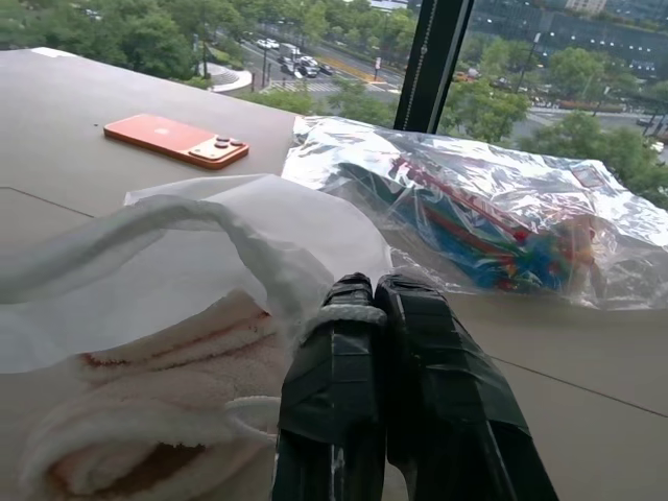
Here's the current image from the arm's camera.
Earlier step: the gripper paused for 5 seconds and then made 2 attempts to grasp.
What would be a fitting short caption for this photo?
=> Black gripper at a windowside table
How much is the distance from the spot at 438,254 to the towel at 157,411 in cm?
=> Around 25.3 centimetres.
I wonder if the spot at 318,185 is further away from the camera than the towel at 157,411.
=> Yep.
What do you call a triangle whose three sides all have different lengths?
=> A scalene triangle
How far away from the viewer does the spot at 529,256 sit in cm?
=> Around 32.5 centimetres.
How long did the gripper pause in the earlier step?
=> 5 seconds
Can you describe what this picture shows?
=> A black gripper reaches over a pale surface by a window, with an orange phone, a pinkish towel, white translucent material and a clear plastic bag of colourful items, above a view of trees and a road.
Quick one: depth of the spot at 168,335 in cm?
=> Around 14.7 centimetres.
